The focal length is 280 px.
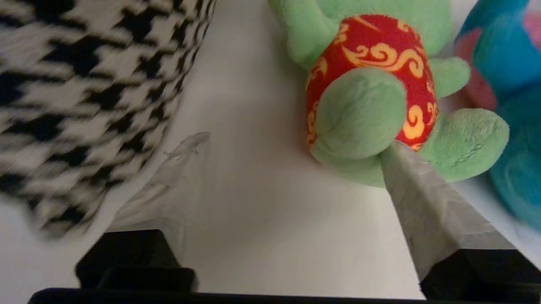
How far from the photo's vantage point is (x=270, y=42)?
211 millimetres

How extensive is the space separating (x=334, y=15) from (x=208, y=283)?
6.51 inches

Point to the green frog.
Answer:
(380,93)

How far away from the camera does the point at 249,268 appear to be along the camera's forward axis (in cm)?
13.7

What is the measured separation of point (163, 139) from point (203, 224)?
2.24 inches

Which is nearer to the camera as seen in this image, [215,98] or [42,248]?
[42,248]

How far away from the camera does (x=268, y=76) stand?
19.5cm

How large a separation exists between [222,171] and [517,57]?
19.9 cm

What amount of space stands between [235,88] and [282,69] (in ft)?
0.132

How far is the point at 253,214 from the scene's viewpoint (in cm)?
14.9

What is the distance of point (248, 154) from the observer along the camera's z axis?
165 millimetres

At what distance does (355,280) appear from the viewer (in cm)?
14.5

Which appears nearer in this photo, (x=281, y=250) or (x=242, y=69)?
(x=281, y=250)

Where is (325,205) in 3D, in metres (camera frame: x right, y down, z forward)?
(0.031, 0.029, 0.160)

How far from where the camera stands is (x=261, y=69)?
0.197 metres

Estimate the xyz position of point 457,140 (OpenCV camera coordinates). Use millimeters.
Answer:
(96, -8, 142)

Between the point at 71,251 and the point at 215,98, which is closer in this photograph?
the point at 71,251

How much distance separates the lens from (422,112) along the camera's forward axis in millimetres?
142
